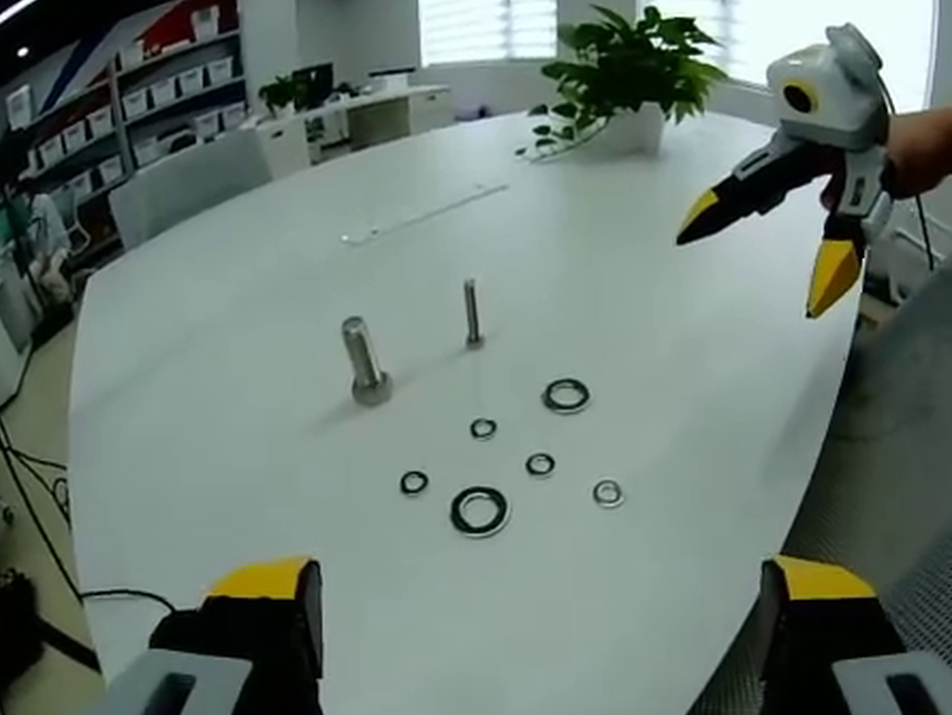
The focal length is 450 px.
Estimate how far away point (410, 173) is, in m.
0.824
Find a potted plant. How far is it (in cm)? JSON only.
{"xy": [630, 65], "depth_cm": 81.4}
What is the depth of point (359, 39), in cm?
334.8
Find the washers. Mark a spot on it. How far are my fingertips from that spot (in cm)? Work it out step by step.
Where the fingertips would meet: at (538, 583), depth ≈ 11.6 cm
Washers: at (479, 511), depth ≈ 26.0 cm
Ahead = object depth - fingertip depth = 26.0 - 11.6 = 14.4 cm
Right of the fingertips ≈ -3.1 cm
Down from the fingertips ≈ 2.5 cm
Distance = √(ahead² + right² + down²) = √(14.4² + (-3.1)² + 2.5²) = 14.9 cm
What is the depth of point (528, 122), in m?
1.274
